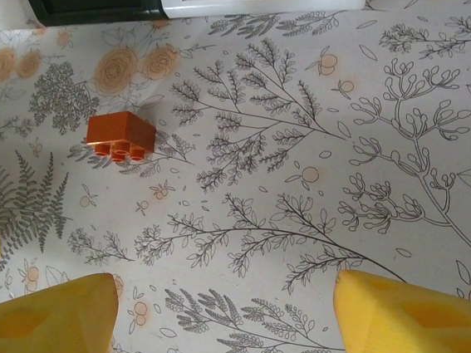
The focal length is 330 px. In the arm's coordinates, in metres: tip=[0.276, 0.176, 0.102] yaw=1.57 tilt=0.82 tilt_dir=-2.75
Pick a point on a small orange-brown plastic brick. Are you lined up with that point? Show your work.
Small orange-brown plastic brick: pixel (118, 135)
Where the gripper would land if lowered straight down: (288, 278)
Offset right in the image ≈ -0.091 m
Offset up in the image ≈ 0.083 m
Image right, in the arm's axes = (cos(yaw), sin(yaw)) = (cos(1.57), sin(1.57)) = (0.001, 1.000)
Image up, in the arm's axes = (-sin(yaw), cos(yaw)) = (-1.000, 0.001)
Move = offset right × image right + offset up × image up = -0.091 × (0.001, 1.000) + 0.083 × (-1.000, 0.001) = (-0.083, -0.091) m
New position = tip + move = (0.276, 0.176) + (-0.083, -0.091) = (0.193, 0.085) m
Distance to move = √((-0.083)² + (-0.091)²) = 0.123 m
Lined up (within 0.02 m)? 0.123 ≥ 0.02, so no
